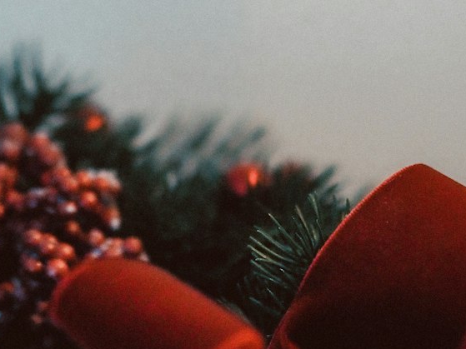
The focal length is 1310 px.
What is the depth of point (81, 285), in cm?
29.3
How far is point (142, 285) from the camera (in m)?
0.290
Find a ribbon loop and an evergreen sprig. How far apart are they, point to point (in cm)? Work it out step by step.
Ribbon loop: at (408, 283), depth: about 31.5 cm
Evergreen sprig: at (284, 259), depth: about 35.3 cm
Gap across the image: about 2.7 cm
Depth gap = 35.3 - 31.5 = 3.8 cm
Straight-line distance = sqrt(gap across the image^2 + depth gap^2) = sqrt(2.7^2 + 3.8^2) = 4.7 cm
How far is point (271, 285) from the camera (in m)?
0.362
